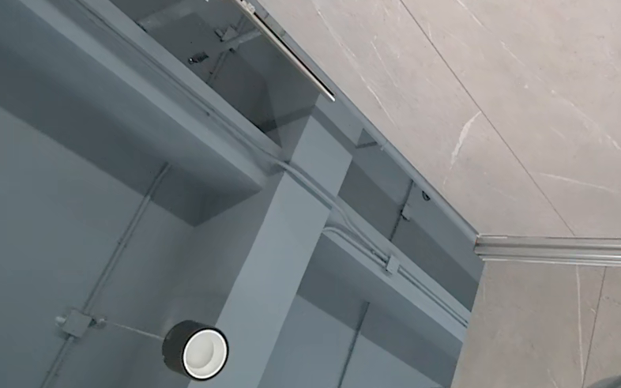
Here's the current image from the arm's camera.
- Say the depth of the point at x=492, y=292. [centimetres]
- About 97 cm from the camera.
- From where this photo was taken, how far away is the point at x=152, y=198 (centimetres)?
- Maybe 273 cm.
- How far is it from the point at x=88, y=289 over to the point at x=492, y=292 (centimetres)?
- About 203 cm.
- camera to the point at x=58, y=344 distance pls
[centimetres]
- The point at x=58, y=344 sits about 243 cm away.
